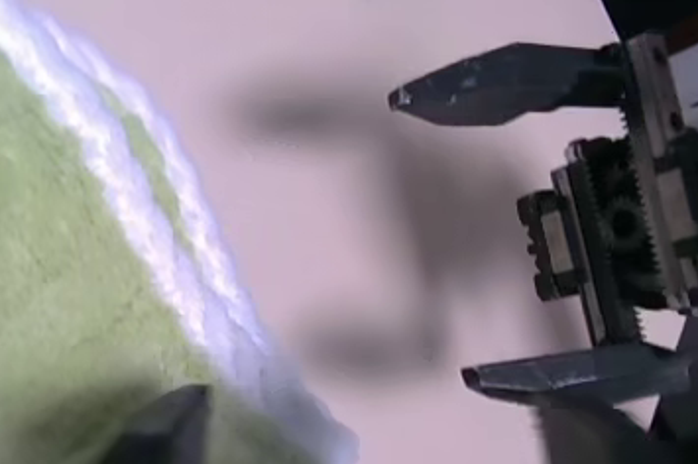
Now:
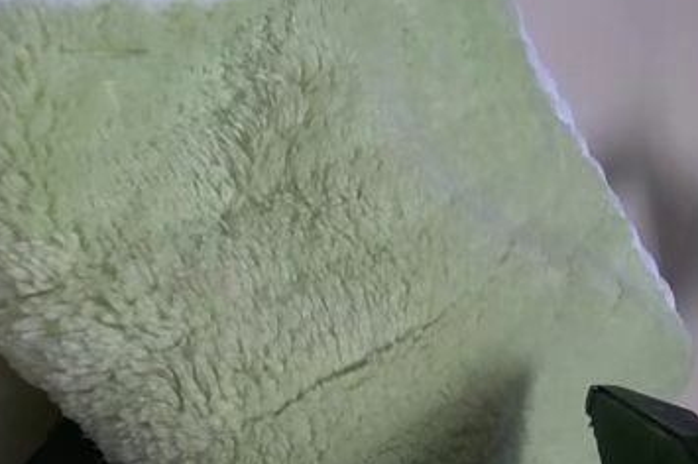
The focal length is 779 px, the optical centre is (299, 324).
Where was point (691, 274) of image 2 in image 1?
[493, 260]
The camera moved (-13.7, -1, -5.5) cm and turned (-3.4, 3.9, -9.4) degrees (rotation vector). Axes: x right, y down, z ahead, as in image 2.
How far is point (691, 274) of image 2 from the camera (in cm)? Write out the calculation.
Same point in image 1: (493, 260)
Lens distortion: small
Without the rotation = (493, 260) rotated by (3.4, -3.9, 9.4) degrees = (450, 243)
Disparity in x = 450 - 691 = -241 px
Pixels from centre = 450 - 299 = 151 px
Depth = (focal length · move right - pixels from centre · move ahead) / disparity = (779 · (-13.7) - 151 · (-5.5)) / (-241) = (-10672.3 - (-830.5)) / (-241) = -9841.8 / (-241) = 40.8 cm
